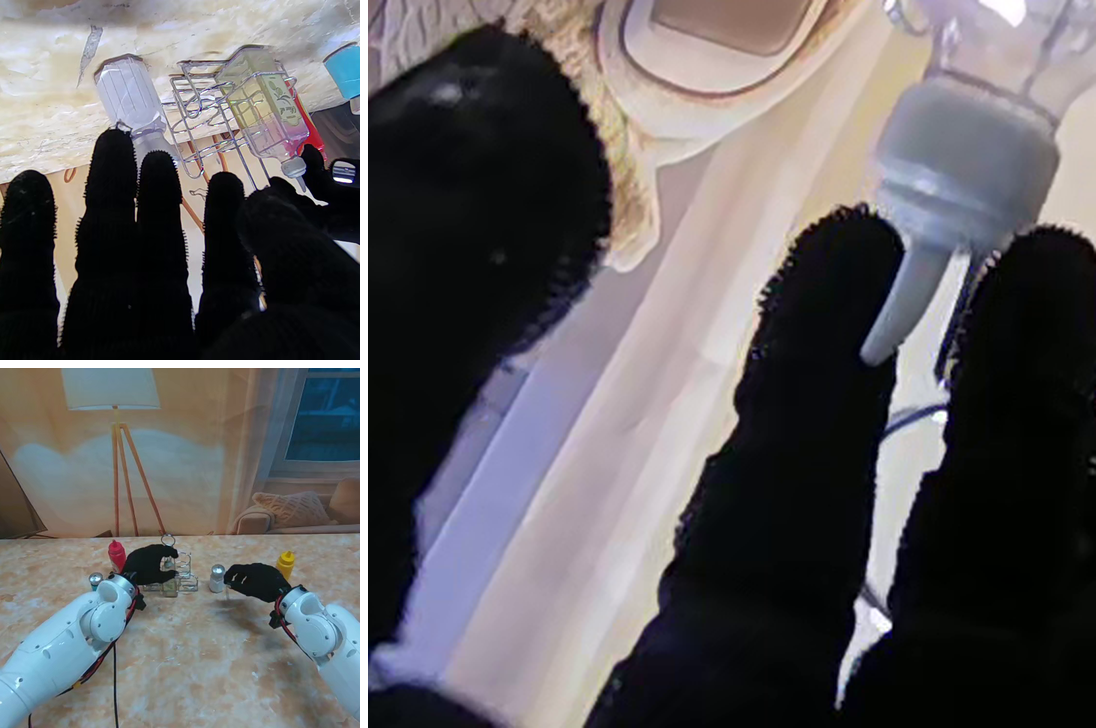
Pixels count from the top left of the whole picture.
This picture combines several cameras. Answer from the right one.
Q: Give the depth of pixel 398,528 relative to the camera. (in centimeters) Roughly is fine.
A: The z-distance from the camera to pixel 398,528 is 7 centimeters.
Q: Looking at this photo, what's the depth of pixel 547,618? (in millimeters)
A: The camera is separated from pixel 547,618 by 469 millimeters.
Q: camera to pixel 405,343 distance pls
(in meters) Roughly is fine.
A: The camera is separated from pixel 405,343 by 0.07 meters.
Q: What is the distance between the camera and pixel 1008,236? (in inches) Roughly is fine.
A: Pixel 1008,236 appears at a camera distance of 5 inches.
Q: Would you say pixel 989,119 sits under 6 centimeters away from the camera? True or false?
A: False.
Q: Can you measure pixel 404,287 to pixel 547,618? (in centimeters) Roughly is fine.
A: The estimated distance from pixel 547,618 to pixel 404,287 is 42 centimeters.
